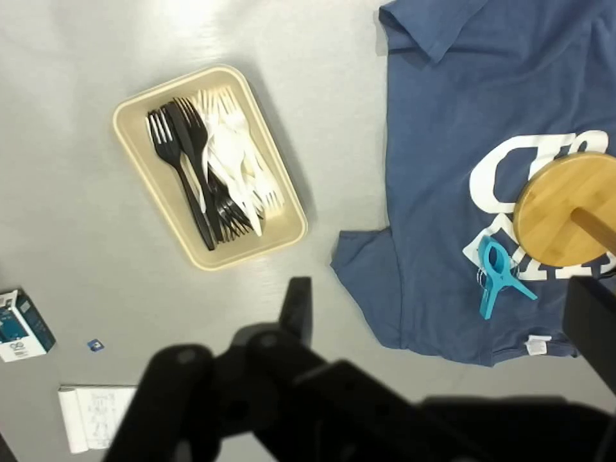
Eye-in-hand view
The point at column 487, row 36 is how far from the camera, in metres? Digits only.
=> 0.522
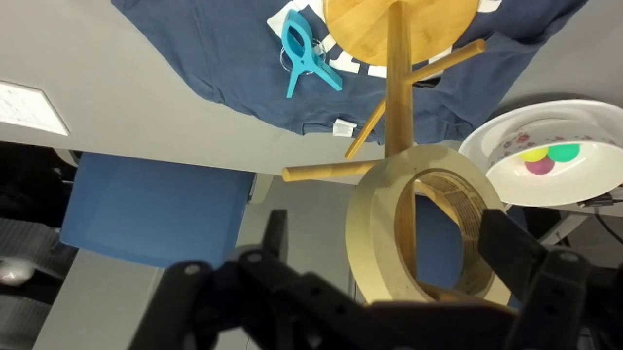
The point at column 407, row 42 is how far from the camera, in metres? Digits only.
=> 0.366
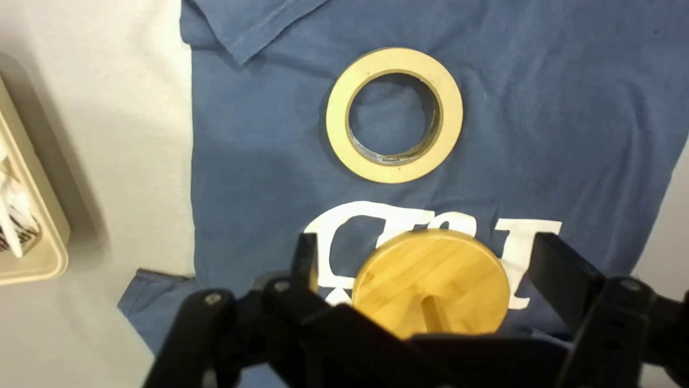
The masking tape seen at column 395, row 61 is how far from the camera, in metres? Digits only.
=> 0.334
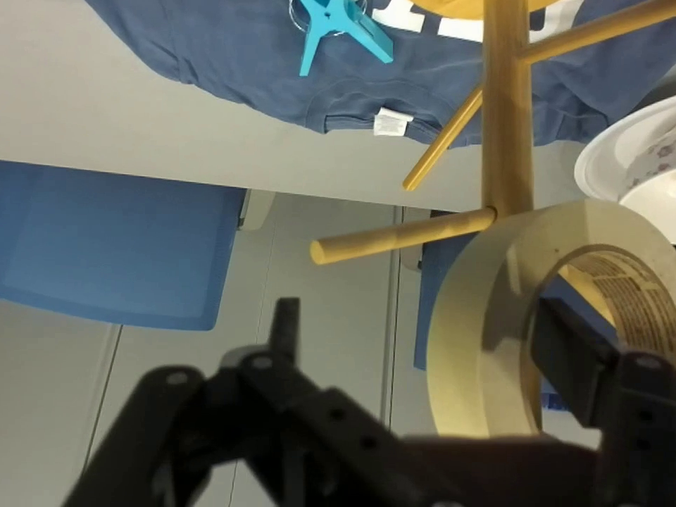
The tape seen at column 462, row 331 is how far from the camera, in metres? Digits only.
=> 0.167
